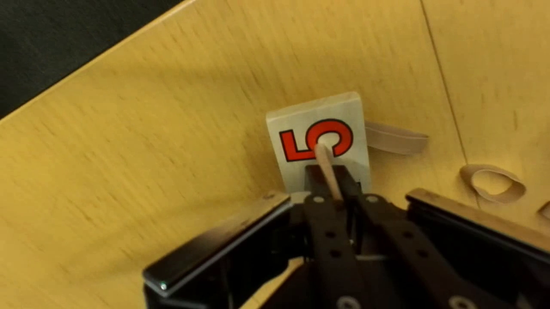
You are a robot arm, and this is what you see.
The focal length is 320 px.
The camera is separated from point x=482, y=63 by 8.2 inches.
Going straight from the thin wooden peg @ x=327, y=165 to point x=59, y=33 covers 40.7 inches.
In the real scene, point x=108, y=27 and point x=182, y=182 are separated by 33.8 inches, point to point.
